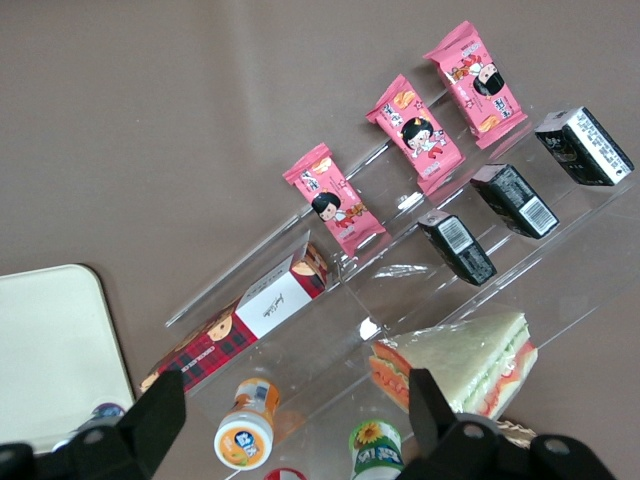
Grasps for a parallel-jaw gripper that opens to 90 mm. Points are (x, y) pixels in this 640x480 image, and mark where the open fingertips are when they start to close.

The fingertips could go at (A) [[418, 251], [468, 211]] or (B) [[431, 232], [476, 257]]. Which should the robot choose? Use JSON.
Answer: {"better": "A", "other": "too_narrow"}

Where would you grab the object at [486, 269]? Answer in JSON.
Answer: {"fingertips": [[432, 261], [475, 228]]}

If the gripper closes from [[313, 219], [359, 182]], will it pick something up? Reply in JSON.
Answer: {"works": true}

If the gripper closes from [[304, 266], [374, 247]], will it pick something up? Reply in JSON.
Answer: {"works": false, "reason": "slips"}

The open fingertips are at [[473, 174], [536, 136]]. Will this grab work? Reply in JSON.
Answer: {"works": false, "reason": "misses"}

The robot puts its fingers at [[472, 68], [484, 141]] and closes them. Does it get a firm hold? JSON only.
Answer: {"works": false, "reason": "too_narrow"}

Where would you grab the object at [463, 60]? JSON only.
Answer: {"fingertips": [[432, 102], [496, 61]]}

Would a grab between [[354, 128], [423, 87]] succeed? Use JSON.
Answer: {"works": true}

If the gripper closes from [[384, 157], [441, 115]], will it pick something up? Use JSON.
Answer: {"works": true}

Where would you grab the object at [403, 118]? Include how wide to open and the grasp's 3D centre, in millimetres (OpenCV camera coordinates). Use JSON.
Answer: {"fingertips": [[388, 156], [437, 117]], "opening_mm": 69, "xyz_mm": [101, -118, 438]}

